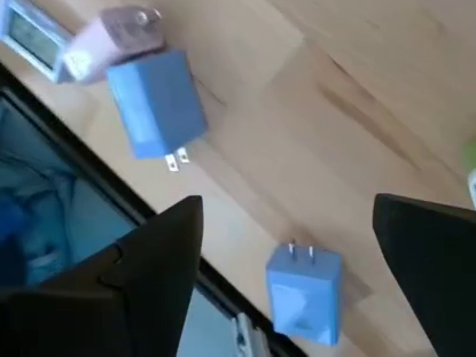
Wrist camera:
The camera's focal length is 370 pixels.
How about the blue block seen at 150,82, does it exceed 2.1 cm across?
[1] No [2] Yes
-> 2
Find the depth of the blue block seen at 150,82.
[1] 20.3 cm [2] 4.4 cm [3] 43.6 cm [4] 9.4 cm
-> 1
